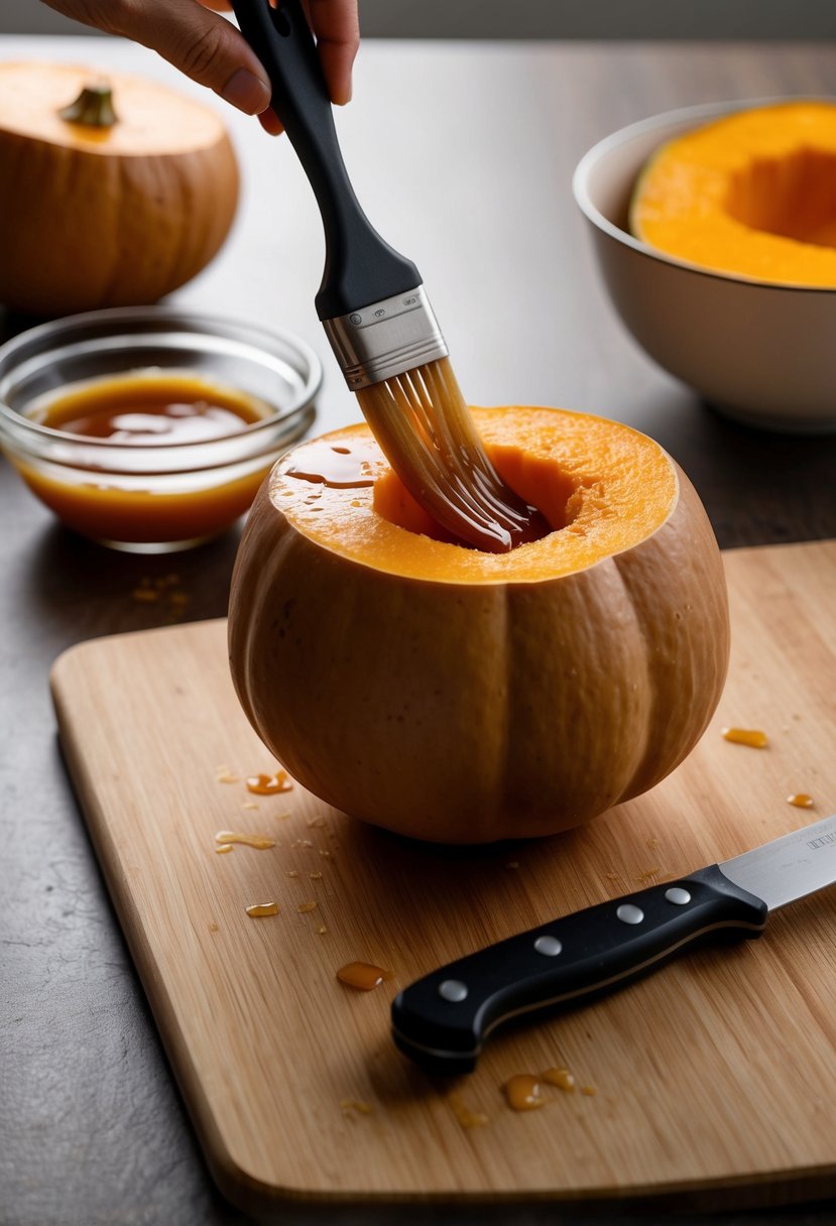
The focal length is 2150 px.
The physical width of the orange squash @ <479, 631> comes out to fifteen centimetres.
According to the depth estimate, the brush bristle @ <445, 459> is sixty-six centimetres from the camera.
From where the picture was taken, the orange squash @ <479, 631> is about sixty-one centimetres away.
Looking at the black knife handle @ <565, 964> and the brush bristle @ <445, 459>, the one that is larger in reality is the black knife handle.
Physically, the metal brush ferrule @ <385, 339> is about three centimetres in length.
